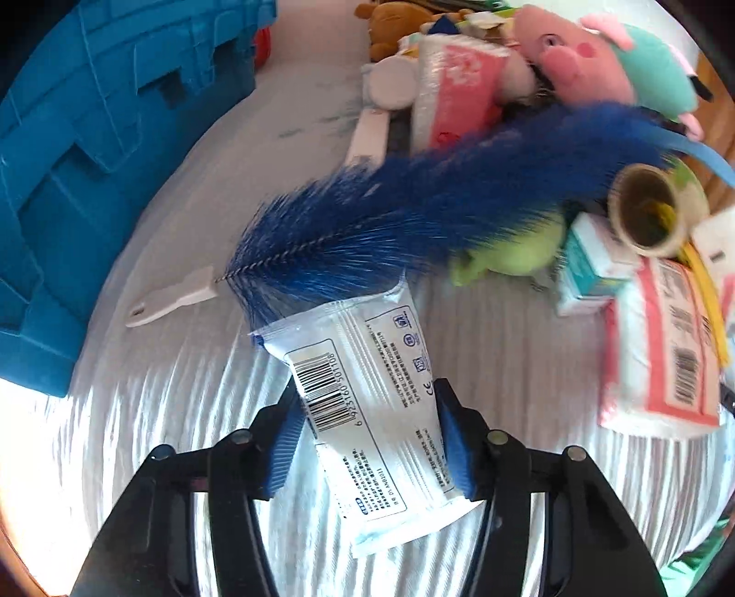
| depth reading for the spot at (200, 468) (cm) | 6.4 |
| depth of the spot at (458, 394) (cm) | 15.1 |
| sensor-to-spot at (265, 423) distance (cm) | 8.5 |
